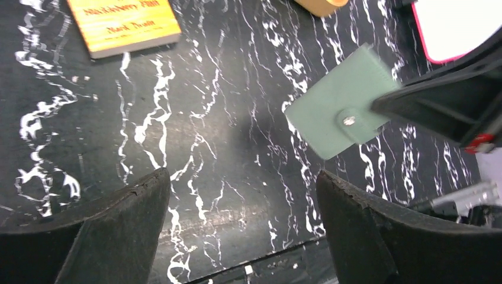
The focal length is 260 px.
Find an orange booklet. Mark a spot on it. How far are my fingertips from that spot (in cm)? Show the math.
Where the fingertips would meet: pixel (242, 175), depth ~ 14.9 cm
Orange booklet: pixel (124, 26), depth ~ 29.5 cm
Forward = object depth - fingertip depth = 29.5 - 14.9 = 14.6 cm
Right of the fingertips ~ -13.9 cm
Down from the fingertips ~ -15.5 cm
Straight-line distance = sqrt(forward**2 + right**2 + down**2) = sqrt(14.6**2 + (-13.9)**2 + (-15.5)**2) = 25.4 cm
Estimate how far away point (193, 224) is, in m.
0.319
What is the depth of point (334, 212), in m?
0.118
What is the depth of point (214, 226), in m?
0.329
